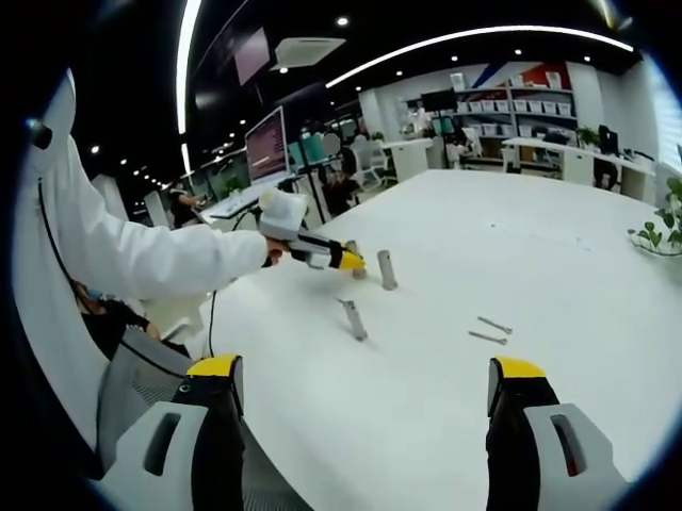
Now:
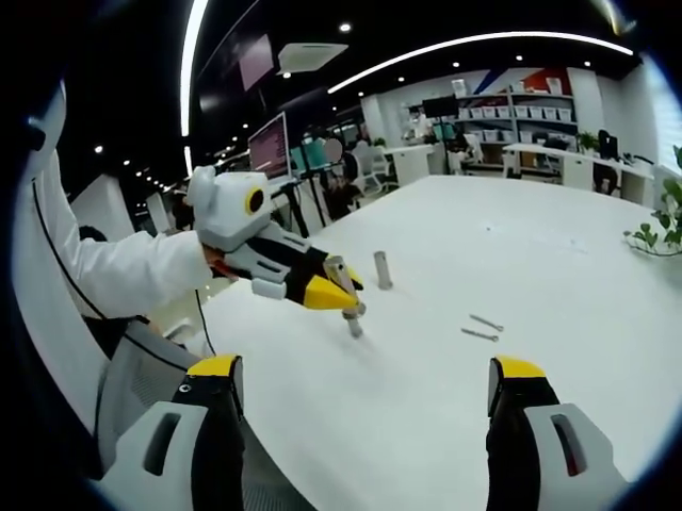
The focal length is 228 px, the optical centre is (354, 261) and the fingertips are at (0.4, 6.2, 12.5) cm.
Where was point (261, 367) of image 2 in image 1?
[262, 370]
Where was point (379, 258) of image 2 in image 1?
[383, 257]
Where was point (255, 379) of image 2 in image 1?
[256, 382]
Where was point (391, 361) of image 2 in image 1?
[397, 364]
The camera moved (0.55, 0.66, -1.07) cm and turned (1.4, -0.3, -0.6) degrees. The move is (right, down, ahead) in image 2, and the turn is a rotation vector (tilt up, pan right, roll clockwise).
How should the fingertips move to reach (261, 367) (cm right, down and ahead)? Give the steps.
Same point in image 1: (262, 370)
Lens distortion: too large to triangulate
Depth by eye ≈ 28.4 cm
Right of the camera ≈ -13.5 cm
Down from the camera ≈ 15.4 cm
Offset = (right, down, depth) − fingertips = (-13.5, 15.4, 28.4) − (0.4, 6.2, 12.5) = (-13.9, 9.2, 15.9) cm
Would closing now pinch that exact spot? no
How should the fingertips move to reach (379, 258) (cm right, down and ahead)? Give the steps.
Same point in image 1: (383, 257)
Lens distortion: small
Without the rotation = (383, 257) rotated by (-1.4, 0.3, 0.6) degrees = (384, 263)
Shift in x = 384 − 379 = 5 px, too small to triangulate
Depth by eye ≈ 35.6 cm
Right of the camera ≈ 4.0 cm
Down from the camera ≈ -0.6 cm
Offset = (right, down, depth) − fingertips = (4.0, -0.6, 35.6) − (0.4, 6.2, 12.5) = (3.6, -6.8, 23.1) cm
Would closing now pinch that exact spot? no
